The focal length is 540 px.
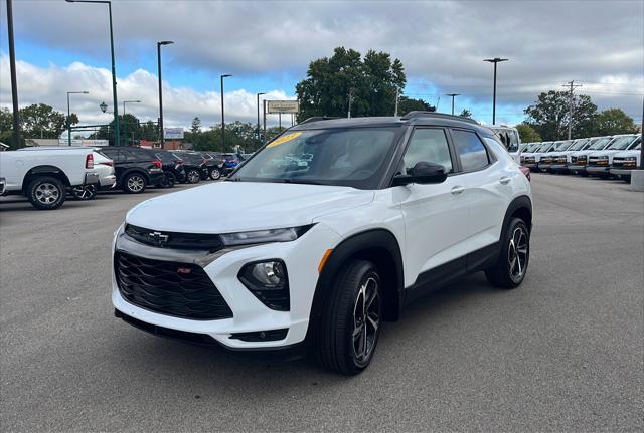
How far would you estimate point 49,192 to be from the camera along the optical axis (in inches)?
539

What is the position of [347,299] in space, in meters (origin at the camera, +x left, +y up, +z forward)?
(-0.16, -0.53, 3.45)

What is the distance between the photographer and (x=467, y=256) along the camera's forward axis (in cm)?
499

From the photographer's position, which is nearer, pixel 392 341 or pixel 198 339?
pixel 198 339

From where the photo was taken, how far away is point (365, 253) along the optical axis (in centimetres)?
375

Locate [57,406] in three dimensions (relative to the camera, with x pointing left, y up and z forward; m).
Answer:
(1.61, -1.16, 3.31)

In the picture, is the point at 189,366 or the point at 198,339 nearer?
the point at 198,339

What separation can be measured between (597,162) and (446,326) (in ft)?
81.9

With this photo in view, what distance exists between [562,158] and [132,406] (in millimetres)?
32302

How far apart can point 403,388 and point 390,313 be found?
69 centimetres

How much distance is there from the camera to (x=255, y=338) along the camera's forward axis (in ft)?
10.3

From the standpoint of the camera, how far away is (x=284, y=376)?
12.2ft

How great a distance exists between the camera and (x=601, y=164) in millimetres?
25938

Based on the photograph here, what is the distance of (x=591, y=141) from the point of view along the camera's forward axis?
30.9 metres

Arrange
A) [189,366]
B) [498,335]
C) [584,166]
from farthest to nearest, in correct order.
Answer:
[584,166], [498,335], [189,366]

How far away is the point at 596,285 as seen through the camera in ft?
20.2

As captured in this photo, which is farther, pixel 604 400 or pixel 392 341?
pixel 392 341

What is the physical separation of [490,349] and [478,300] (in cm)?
140

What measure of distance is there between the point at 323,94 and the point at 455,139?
2567 inches

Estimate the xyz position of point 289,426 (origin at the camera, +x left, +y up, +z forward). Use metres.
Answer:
(0.18, -1.19, 3.07)

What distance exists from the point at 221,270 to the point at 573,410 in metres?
2.25

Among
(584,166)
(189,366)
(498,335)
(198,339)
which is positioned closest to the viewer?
(198,339)

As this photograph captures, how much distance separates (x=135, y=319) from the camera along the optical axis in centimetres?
349
